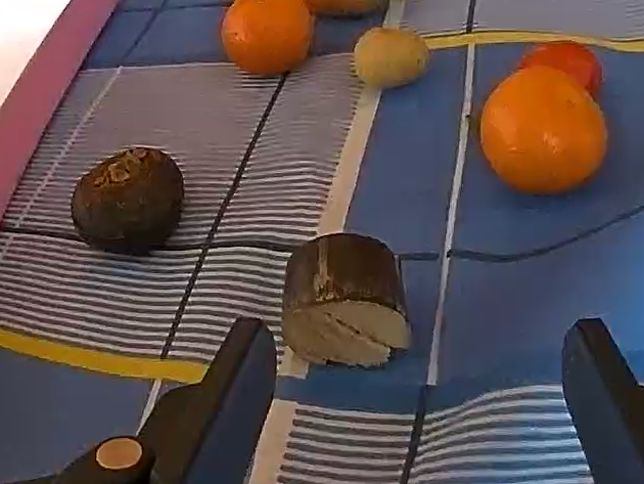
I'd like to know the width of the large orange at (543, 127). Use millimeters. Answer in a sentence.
A grasp on the large orange at (543, 127) requires a jaw opening of about 42mm.
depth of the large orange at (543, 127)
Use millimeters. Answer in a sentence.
The large orange at (543, 127) sits 184mm from the camera.
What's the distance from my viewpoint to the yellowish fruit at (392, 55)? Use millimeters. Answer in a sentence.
The yellowish fruit at (392, 55) lies at roughly 238mm from the camera.
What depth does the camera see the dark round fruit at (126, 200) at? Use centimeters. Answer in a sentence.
The dark round fruit at (126, 200) sits 19.3cm from the camera.
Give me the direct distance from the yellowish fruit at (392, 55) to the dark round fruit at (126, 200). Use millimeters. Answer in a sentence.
The yellowish fruit at (392, 55) and the dark round fruit at (126, 200) are 111mm apart.
